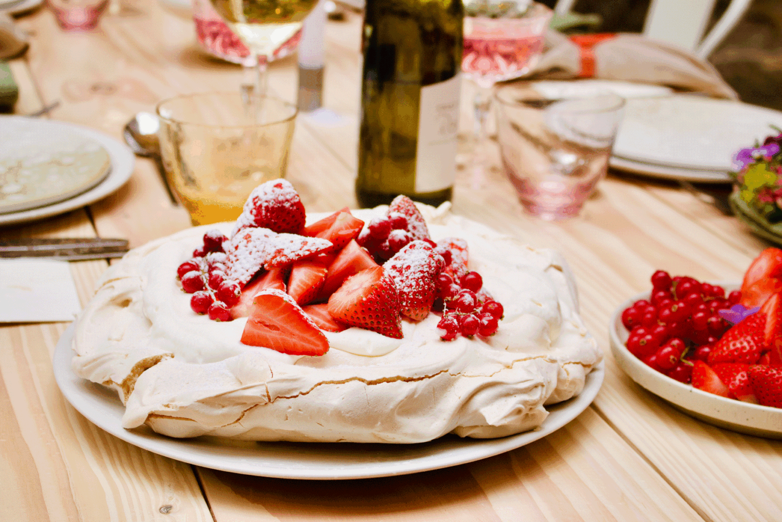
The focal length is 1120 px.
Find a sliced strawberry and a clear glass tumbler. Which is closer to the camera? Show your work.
Sliced strawberry: at (267, 251), depth ≈ 56.8 cm
Clear glass tumbler: at (221, 150), depth ≈ 70.6 cm
Depths: 56.8 < 70.6
Closer to the camera: sliced strawberry
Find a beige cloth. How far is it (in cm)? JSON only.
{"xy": [632, 63], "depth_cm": 103.4}
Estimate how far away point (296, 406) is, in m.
0.515
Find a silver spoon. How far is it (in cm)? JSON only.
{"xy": [147, 143], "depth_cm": 87.9}
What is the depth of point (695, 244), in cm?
80.3
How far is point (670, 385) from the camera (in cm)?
58.6
